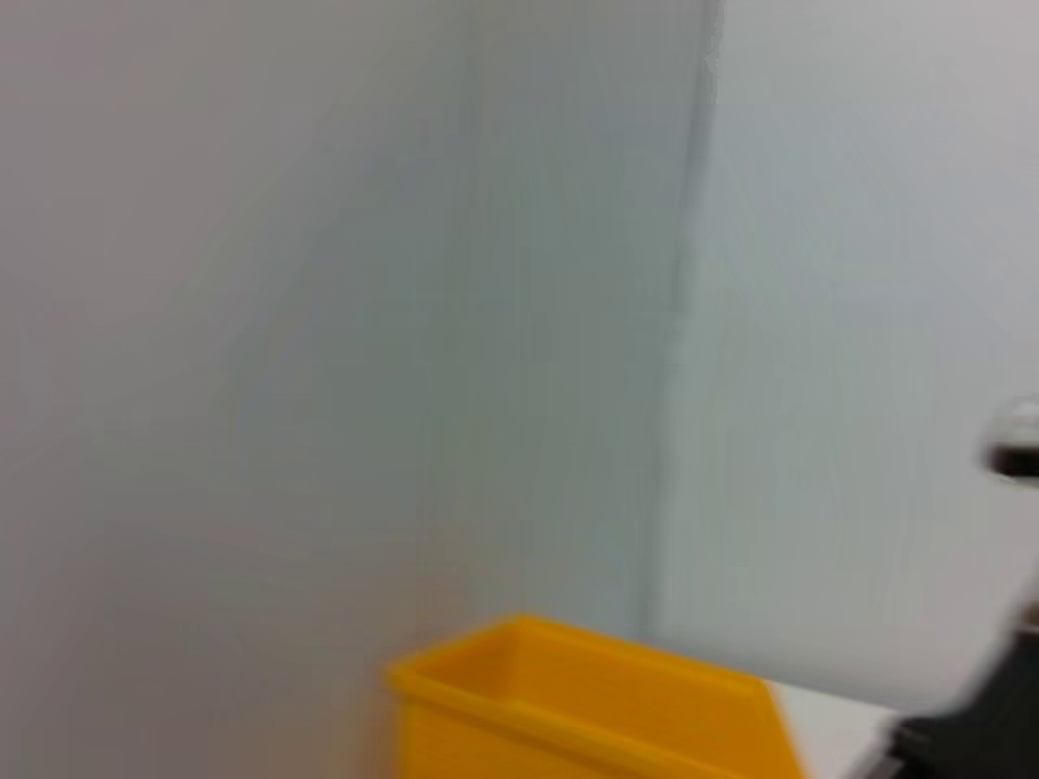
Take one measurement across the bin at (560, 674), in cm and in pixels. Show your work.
Actual span: about 22.1 cm
Opposite edges: (400, 697), (770, 697)
Span in pixels = 770 - 400 = 370 px
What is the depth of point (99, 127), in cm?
39.8
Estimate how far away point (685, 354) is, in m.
0.97
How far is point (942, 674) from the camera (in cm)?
88.5
